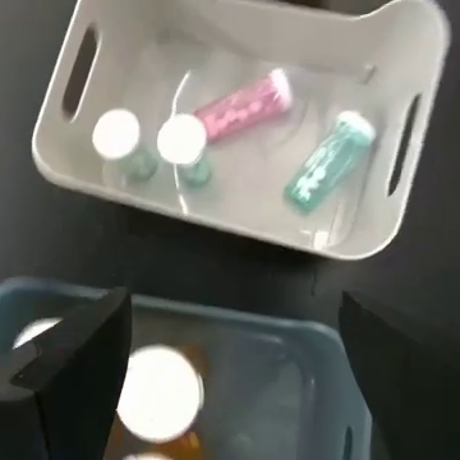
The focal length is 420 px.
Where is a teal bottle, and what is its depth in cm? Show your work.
Location: (325, 160)
Edge pixels: (300, 208), (365, 119)
Size in the image = sqrt((365 - 300)^2 + (208 - 119)^2) = 110 px
Physical size: about 6.6 cm
Distance = focal length * physical size / size in the image = 420 * 6.6 / 110 = 25.2 cm
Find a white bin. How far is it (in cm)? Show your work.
Location: (389, 51)
Edge pixels: (62, 46), (423, 140)
Size in the image = sqrt((423 - 62)^2 + (140 - 46)^2) = 373 px
Physical size: about 19.7 cm
Distance = focal length * physical size / size in the image = 420 * 19.7 / 373 = 22.2 cm
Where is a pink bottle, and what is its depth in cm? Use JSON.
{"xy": [244, 105], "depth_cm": 27.1}
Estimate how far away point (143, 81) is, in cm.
30.2
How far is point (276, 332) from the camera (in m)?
0.26
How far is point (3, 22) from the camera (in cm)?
32.9
